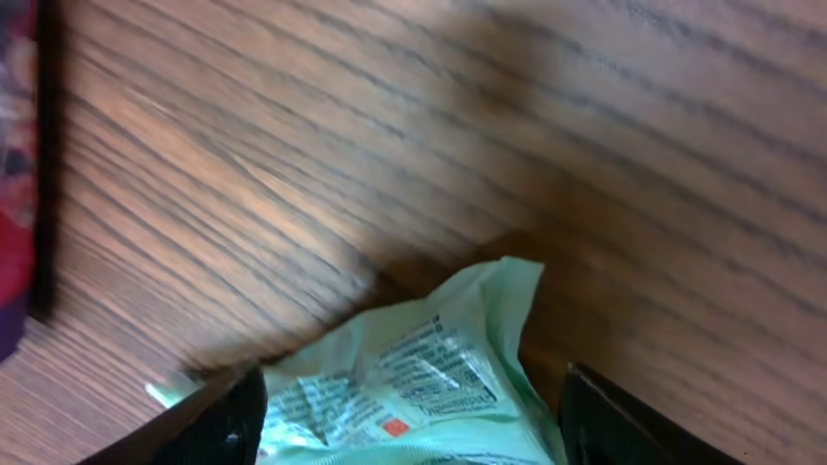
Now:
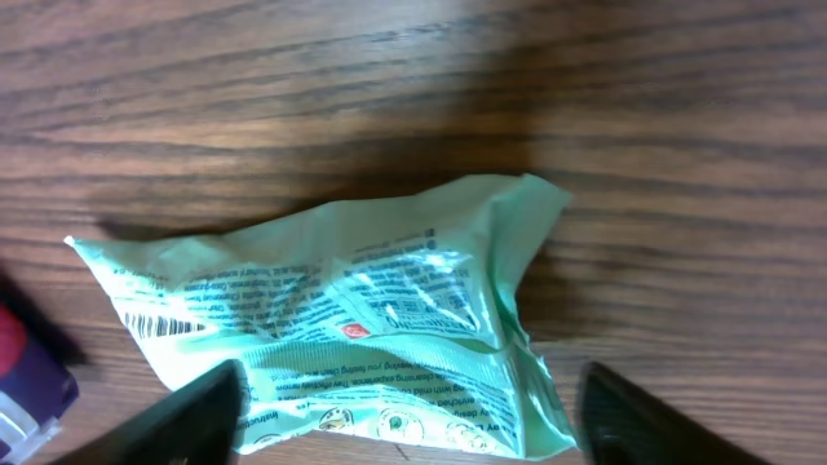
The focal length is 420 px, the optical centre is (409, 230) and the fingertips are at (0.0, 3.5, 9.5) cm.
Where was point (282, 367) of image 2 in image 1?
out of view
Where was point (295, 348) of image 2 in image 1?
[349, 460]
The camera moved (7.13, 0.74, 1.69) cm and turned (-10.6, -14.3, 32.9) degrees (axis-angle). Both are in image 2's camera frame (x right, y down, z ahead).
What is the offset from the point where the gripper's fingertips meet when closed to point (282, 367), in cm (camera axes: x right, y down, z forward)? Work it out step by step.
In image 1: out of view, so can't triangulate
Depth by eye ≈ 10.7 cm
Right of the camera = (x - centre x) × depth / focal length = (282 - 409) × 10.7 / 420 = -3.2 cm
Down from the camera = (y - centre y) × depth / focal length = (367 - 230) × 10.7 / 420 = 3.5 cm
Offset = (right, down, depth) - fingertips = (-3.2, 3.5, 10.7) - (0.0, 3.5, 9.5) = (-3.2, 0.0, 1.2) cm
Is that point where the fingertips would close? maybe
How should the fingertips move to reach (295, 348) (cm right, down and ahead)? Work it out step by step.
In image 1: (349, 460)
Lens distortion: small
Without the rotation = (349, 460) rotated by (10.6, 14.3, -32.9) degrees = (557, 343)
Disparity in x = 557 - 295 = 262 px
Pixels from centre = 557 - 409 = 148 px
Depth = (focal length × move right - pixels from centre × move ahead) / disparity = (420 × 7.13 - 148 × 1.69) / 262 = (2994.6 - 250.12) / 262 = 2744.48 / 262 = 10.5 cm
Right of the camera = (x - centre x) × depth / focal length = (295 - 409) × 10.5 / 420 = -2.9 cm
Down from the camera = (y - centre y) × depth / focal length = (348 - 230) × 10.5 / 420 = 3.0 cm
Offset = (right, down, depth) - fingertips = (-2.9, 3.0, 10.5) - (0.0, 3.5, 9.5) = (-2.9, -0.5, 1.0) cm
Is that point where the fingertips would close? maybe
